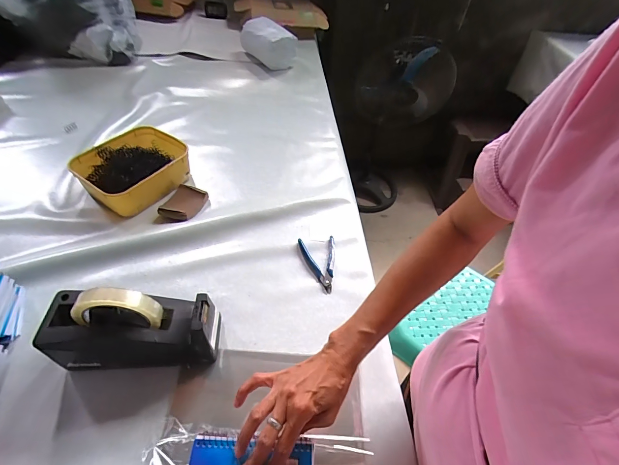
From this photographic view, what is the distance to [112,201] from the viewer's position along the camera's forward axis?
0.604 metres

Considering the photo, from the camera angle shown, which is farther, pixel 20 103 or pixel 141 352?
pixel 20 103

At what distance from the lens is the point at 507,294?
0.706ft

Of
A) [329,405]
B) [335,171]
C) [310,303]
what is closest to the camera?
[329,405]

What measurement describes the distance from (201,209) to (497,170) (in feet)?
1.801

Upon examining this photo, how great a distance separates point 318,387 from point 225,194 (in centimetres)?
47.9

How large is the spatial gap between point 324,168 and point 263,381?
53.9cm

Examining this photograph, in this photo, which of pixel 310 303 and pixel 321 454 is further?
pixel 310 303

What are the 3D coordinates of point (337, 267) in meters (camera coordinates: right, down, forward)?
(0.052, 0.064, 0.585)

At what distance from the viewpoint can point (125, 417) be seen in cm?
41.5

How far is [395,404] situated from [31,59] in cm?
150.7

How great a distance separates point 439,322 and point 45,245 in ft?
2.777

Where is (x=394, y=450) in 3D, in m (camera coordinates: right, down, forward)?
(0.109, 0.280, 0.412)

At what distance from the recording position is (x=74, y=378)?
1.466 feet

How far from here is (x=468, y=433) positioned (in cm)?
30.0

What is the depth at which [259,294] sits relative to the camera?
0.548 metres

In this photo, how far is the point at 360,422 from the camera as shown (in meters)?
0.429

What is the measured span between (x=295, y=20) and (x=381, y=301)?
1457 mm

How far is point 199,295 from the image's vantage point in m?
0.436

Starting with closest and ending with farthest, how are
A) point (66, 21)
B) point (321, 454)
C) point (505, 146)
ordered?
1. point (505, 146)
2. point (321, 454)
3. point (66, 21)

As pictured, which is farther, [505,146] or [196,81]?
[196,81]

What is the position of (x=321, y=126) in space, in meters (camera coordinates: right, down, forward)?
(0.034, -0.307, 0.933)

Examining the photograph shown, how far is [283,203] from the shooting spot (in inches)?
27.05
